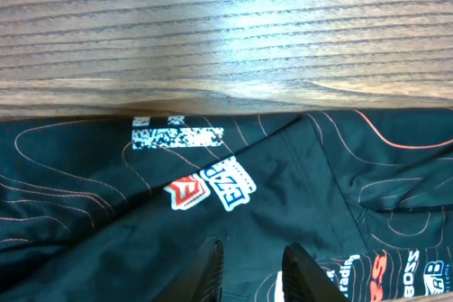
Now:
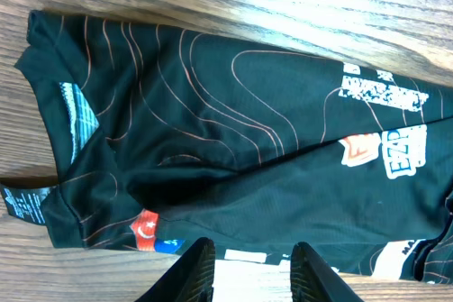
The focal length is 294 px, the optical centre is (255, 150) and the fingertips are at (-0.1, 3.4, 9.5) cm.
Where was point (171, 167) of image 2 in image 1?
out of view
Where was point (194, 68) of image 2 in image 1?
out of view
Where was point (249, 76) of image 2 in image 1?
[38, 152]
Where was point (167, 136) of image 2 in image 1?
out of view
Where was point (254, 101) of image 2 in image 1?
[56, 174]
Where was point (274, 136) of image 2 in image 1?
[98, 199]
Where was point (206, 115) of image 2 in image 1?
[14, 197]
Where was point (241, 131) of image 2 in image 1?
[61, 202]
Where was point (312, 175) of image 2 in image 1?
[147, 227]
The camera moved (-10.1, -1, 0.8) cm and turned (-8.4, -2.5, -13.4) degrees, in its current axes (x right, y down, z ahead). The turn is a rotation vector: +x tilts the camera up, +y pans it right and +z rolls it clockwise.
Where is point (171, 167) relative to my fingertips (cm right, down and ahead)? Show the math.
Same point in image 1: out of view, so can't triangulate
Depth ≈ 17.0 cm
Right of the camera = (x − centre x) × depth / focal length = (171 − 255) × 17.0 / 294 = -4.9 cm
Down from the camera = (y − centre y) × depth / focal length = (167 − 150) × 17.0 / 294 = 1.0 cm
From the fingertips = (right, down, depth) − fingertips = (-4.9, 1.0, 17.0) − (-0.1, 3.4, 9.5) = (-4.8, -2.4, 7.5) cm
Is that point where the fingertips would close? no
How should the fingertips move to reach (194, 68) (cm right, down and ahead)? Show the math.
Same point in image 1: out of view, so can't triangulate
Depth ≈ 14.6 cm
Right of the camera = (x − centre x) × depth / focal length = (194 − 255) × 14.6 / 294 = -3.0 cm
Down from the camera = (y − centre y) × depth / focal length = (68 − 150) × 14.6 / 294 = -4.1 cm
From the fingertips = (right, down, depth) − fingertips = (-3.0, -4.1, 14.6) − (-0.1, 3.4, 9.5) = (-2.9, -7.5, 5.1) cm
Is that point where the fingertips would close? no
